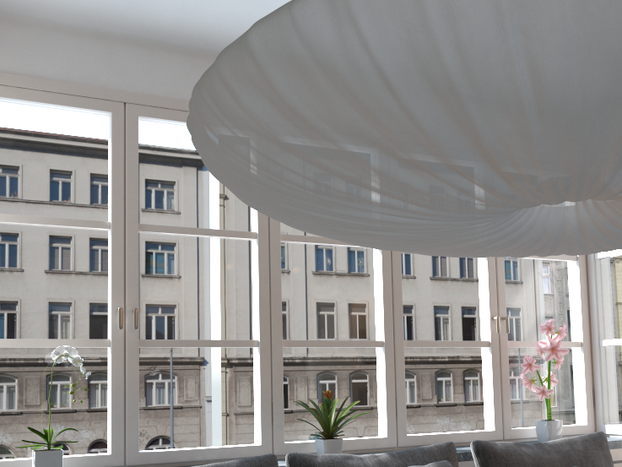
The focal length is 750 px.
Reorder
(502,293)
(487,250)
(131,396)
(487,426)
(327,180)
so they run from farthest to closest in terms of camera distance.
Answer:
(487,426) → (502,293) → (131,396) → (487,250) → (327,180)

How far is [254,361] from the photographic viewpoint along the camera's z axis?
120ft

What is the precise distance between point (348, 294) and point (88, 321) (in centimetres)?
1969

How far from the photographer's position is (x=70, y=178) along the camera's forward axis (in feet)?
192

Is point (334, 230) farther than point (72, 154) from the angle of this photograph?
No

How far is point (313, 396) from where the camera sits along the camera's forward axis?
52513mm

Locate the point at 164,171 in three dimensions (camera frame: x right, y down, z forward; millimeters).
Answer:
(-11088, -4594, 58787)

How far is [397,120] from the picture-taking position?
104cm

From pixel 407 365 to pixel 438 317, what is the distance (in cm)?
404

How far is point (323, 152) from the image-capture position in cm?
117

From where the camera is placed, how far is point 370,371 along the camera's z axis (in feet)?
172

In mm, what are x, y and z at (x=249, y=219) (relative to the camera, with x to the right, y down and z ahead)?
(-4500, -998, 55841)

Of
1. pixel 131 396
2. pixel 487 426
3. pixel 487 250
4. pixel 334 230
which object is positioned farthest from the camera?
pixel 487 426

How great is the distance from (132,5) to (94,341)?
1.45m

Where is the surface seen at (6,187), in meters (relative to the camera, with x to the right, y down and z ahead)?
(-22.58, -3.31, 57.88)

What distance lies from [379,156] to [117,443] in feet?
8.32

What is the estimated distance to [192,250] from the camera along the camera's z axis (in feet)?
190

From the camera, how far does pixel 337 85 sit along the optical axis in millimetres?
1024

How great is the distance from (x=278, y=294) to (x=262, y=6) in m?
1.31

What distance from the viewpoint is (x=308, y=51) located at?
3.30ft

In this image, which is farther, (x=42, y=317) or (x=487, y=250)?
(x=42, y=317)

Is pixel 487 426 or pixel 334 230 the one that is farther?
pixel 487 426

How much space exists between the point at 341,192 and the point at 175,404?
5644cm
